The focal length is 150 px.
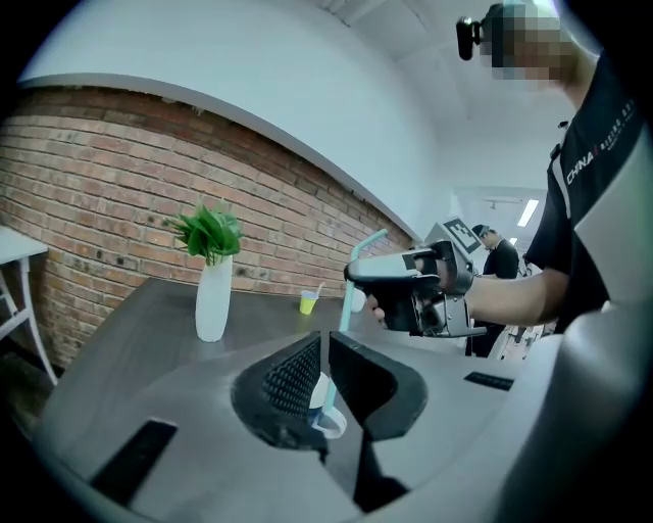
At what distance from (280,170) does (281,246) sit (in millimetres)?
361

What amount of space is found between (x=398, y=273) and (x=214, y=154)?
74.1 centimetres

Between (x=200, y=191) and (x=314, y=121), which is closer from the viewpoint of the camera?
(x=200, y=191)

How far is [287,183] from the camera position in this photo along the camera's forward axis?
2.215ft

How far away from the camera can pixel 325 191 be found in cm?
81.2

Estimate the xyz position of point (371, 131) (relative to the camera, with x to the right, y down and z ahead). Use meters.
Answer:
(0.281, -0.779, 0.766)

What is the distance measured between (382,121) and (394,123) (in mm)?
186

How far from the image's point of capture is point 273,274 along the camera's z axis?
2.348 ft

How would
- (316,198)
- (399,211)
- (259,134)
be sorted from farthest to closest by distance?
1. (399,211)
2. (316,198)
3. (259,134)

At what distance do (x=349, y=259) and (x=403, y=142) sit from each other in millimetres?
1045

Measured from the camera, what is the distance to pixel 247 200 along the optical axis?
23.07 inches

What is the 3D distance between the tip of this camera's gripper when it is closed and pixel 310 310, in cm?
55.4

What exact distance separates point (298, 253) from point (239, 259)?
0.29 m

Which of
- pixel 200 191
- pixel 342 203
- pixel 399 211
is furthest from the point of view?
pixel 399 211

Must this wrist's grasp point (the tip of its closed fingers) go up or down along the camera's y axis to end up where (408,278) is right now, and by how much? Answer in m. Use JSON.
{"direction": "up", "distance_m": 0.032}

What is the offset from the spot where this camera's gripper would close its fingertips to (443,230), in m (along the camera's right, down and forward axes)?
(0.139, -0.089, 0.054)

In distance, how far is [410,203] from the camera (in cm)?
114.0

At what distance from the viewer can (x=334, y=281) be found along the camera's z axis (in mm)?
962

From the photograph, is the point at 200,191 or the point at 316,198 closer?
the point at 200,191

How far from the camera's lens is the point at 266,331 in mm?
409

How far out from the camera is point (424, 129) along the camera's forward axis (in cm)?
123.2

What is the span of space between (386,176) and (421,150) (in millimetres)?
825

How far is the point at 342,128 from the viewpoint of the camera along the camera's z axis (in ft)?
2.11

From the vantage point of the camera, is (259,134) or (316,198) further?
(316,198)

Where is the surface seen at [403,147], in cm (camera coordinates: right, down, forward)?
(61.4, -87.8, 99.1)

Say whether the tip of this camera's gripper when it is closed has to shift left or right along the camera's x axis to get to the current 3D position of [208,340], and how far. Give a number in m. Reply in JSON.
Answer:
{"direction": "left", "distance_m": 0.272}

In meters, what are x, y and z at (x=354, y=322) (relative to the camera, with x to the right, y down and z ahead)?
(0.132, 0.295, 0.674)
